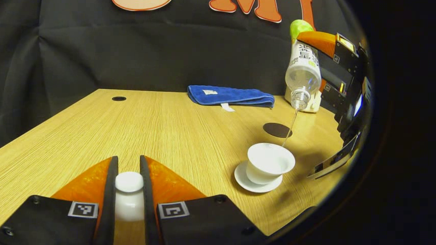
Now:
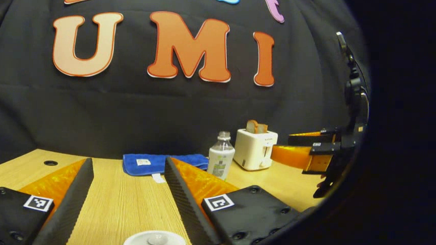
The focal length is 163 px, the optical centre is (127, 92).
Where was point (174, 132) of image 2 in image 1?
[235, 67]
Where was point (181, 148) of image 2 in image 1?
[241, 80]
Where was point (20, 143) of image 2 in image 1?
[81, 84]
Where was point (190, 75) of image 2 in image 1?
[247, 12]
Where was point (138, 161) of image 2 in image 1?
[205, 91]
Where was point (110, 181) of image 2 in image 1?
[185, 110]
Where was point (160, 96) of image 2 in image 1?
[222, 30]
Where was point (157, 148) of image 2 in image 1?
[219, 80]
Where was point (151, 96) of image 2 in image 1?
[215, 30]
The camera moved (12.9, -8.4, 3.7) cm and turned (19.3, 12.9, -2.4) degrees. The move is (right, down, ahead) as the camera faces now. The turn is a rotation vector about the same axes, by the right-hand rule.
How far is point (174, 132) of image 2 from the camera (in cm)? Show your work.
Same point in image 1: (235, 67)
Lens distortion: too large to triangulate
Depth by eye: about 64.2 cm
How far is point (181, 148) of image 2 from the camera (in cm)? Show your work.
Same point in image 1: (241, 80)
Lens distortion: too large to triangulate
Depth by eye: about 63.9 cm
